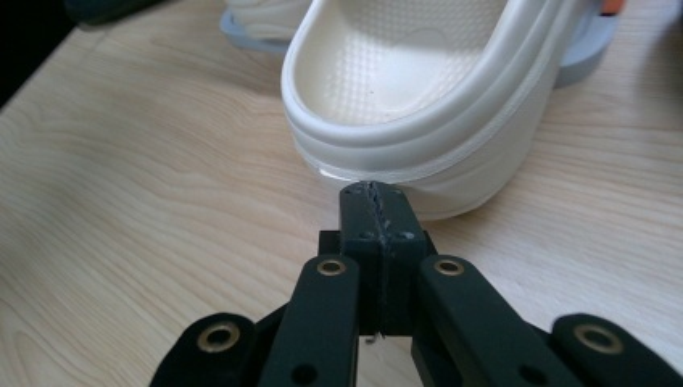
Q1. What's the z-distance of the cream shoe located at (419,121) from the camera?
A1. Its depth is about 89 mm.

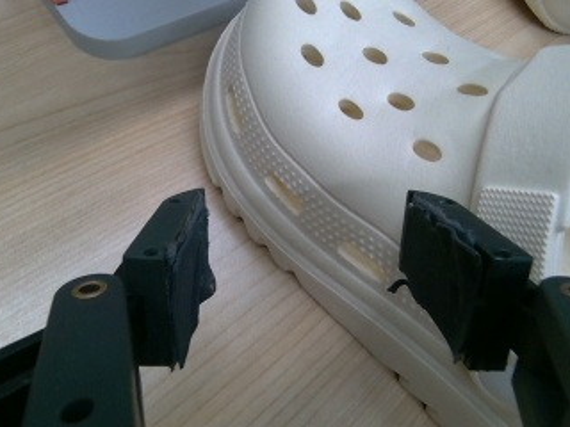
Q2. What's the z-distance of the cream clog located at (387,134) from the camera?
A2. Its depth is about 121 mm.

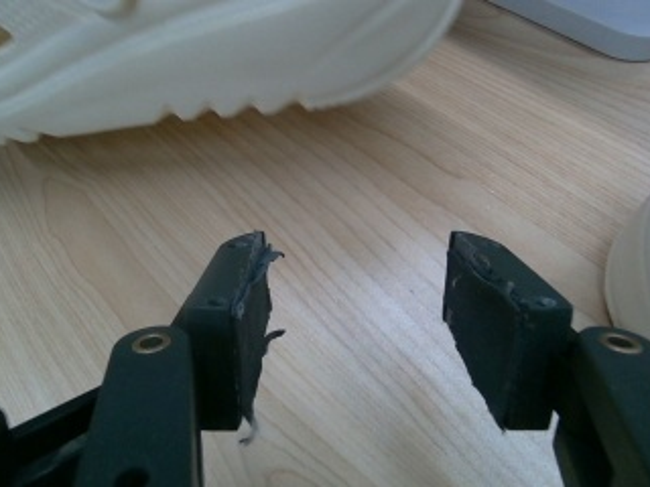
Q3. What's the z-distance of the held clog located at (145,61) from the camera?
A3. Its depth is about 158 mm.

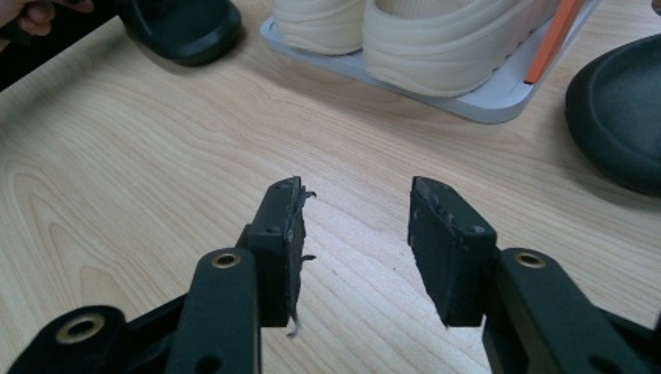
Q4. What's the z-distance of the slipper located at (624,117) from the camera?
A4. Its depth is about 169 mm.

